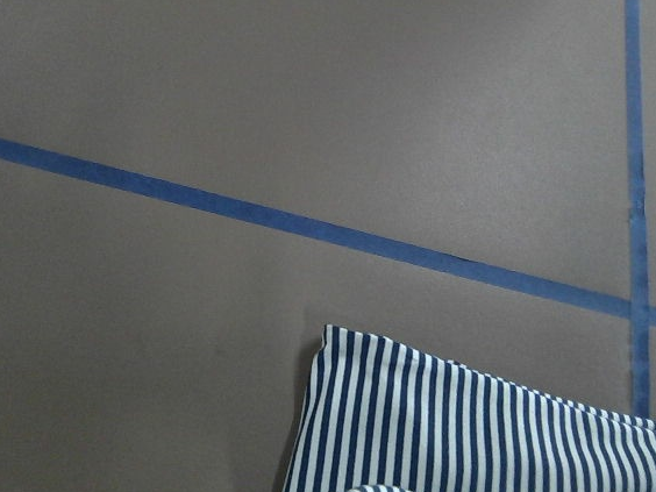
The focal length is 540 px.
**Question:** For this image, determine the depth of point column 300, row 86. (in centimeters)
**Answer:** 28.8 cm or so.

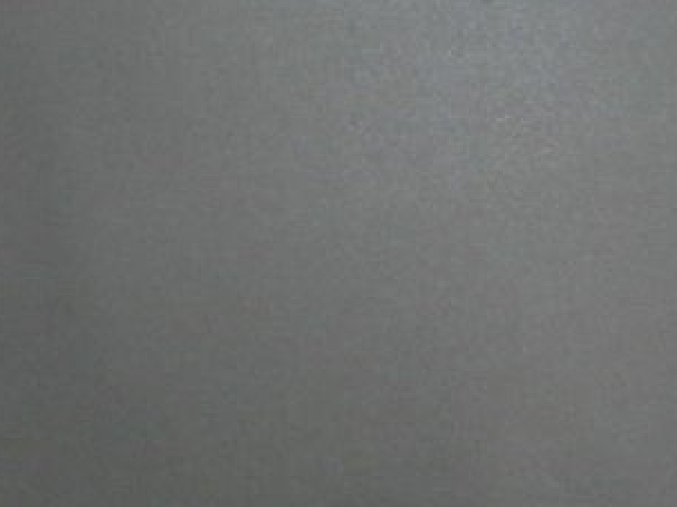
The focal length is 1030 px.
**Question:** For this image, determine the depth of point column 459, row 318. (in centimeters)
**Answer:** 22.8 cm or so.

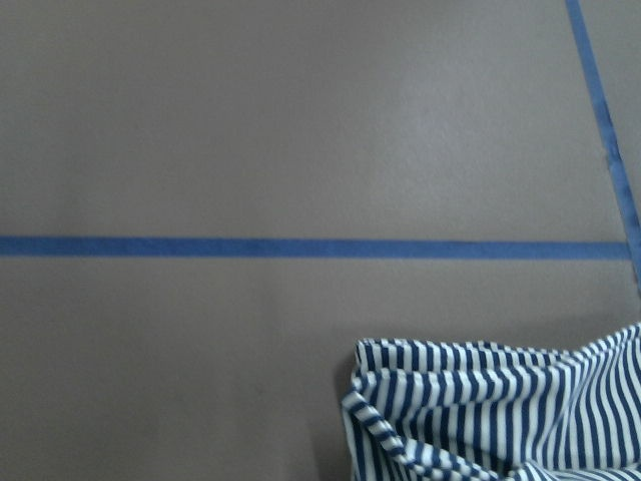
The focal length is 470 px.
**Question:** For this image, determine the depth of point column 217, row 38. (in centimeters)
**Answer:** 26.3 cm or so.

